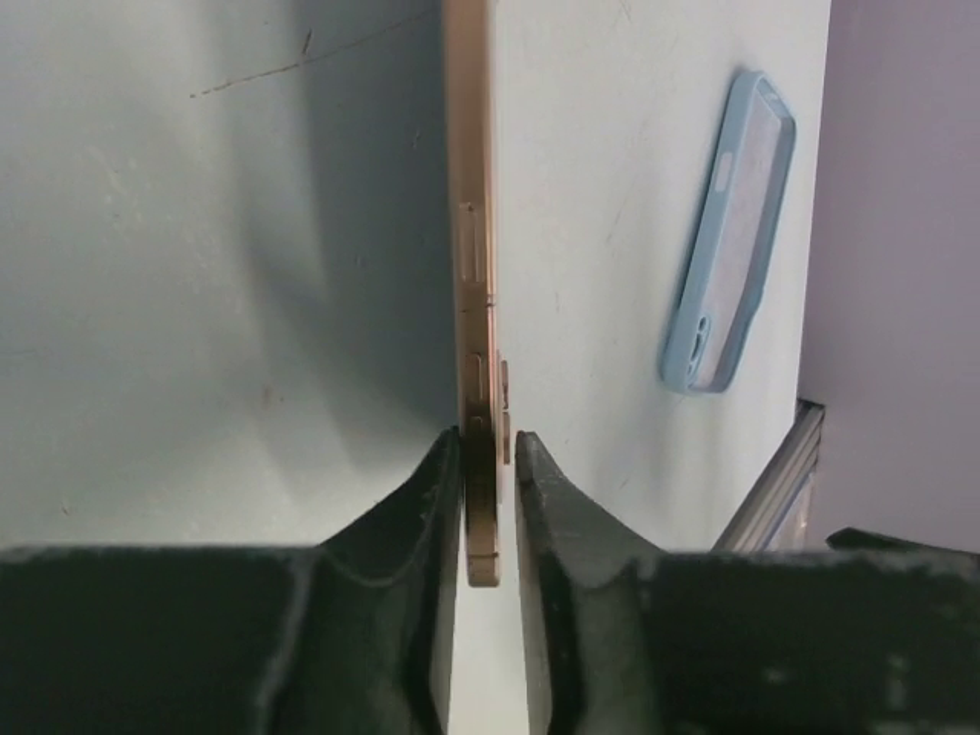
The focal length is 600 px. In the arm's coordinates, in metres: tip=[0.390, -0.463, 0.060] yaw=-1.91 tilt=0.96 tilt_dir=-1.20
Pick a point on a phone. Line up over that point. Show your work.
Phone: pixel (481, 345)
Spot straight below the gripper: (374, 399)
Error right in the image ≈ -0.013 m, after correcting for the viewing angle (in raw pixels, the point is right of the landing spot)
Error up in the image ≈ 0.030 m
Image right, in the arm's axes = (cos(yaw), sin(yaw)) = (cos(-1.91), sin(-1.91)) = (-0.333, -0.943)
Image up, in the arm's axes = (-sin(yaw), cos(yaw)) = (0.943, -0.333)
Move = error right * image right + error up * image up = -0.013 * (-0.333, -0.943) + 0.030 * (0.943, -0.333) = (0.033, 0.002) m
Goal = tip + move = (0.390, -0.463) + (0.033, 0.002) = (0.423, -0.461) m
Length of the move = sqrt(0.033^2 + 0.002^2) = 0.033 m
Lined up before the move (within 0.02 m)? 0.033 >= 0.02, so no
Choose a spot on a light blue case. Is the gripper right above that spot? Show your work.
Light blue case: pixel (740, 215)
Spot straight below the gripper: (374, 399)
Error right in the image ≈ 0.256 m
Error up in the image ≈ 0.041 m
Image right, in the arm's axes = (cos(yaw), sin(yaw)) = (cos(-1.91), sin(-1.91)) = (-0.333, -0.943)
Image up, in the arm's axes = (-sin(yaw), cos(yaw)) = (0.943, -0.333)
Move = error right * image right + error up * image up = 0.256 * (-0.333, -0.943) + 0.041 * (0.943, -0.333) = (-0.047, -0.255) m
Goal = tip + move = (0.390, -0.463) + (-0.047, -0.255) = (0.343, -0.718) m
Length of the move = sqrt((-0.047)^2 + (-0.255)^2) = 0.259 m
Lined up (within 0.02 m)? 0.259 >= 0.02, so no
